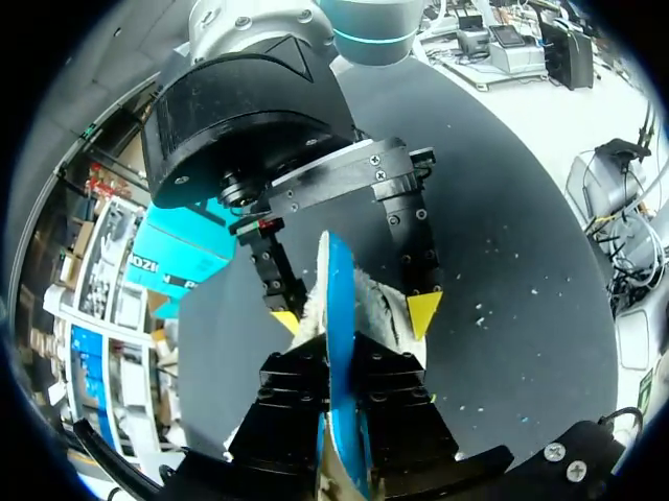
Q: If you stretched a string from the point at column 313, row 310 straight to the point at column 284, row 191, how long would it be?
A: It's about 7.4 cm.
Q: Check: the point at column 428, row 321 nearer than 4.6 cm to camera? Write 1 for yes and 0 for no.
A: 0
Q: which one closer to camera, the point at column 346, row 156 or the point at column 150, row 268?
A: Pretty sure it's the point at column 346, row 156.
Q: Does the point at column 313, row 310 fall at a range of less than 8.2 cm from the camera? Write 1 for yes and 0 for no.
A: 0
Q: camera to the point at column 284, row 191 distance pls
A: It's 10.8 cm away.
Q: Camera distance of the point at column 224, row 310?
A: Close to 29.0 cm.
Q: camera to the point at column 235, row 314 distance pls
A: 26.9 cm from the camera.
